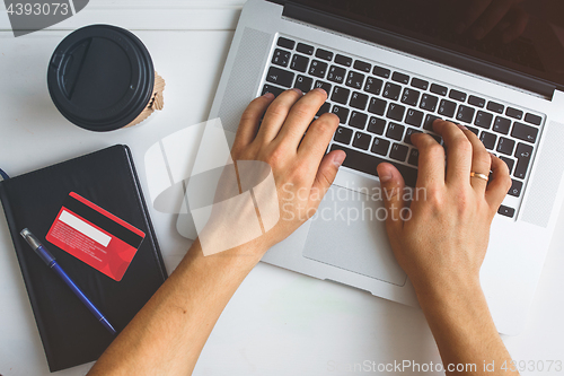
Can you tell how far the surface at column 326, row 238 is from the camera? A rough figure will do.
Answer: It's about 17 in away.
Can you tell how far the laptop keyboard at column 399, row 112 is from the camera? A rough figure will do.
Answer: It's about 17 in away.
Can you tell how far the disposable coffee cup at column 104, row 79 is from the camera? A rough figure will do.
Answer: It's about 15 in away.
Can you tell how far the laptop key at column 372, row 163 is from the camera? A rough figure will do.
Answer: It's about 17 in away.
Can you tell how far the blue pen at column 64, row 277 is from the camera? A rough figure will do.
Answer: It's about 16 in away.
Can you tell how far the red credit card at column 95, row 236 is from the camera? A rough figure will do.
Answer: It's about 17 in away.
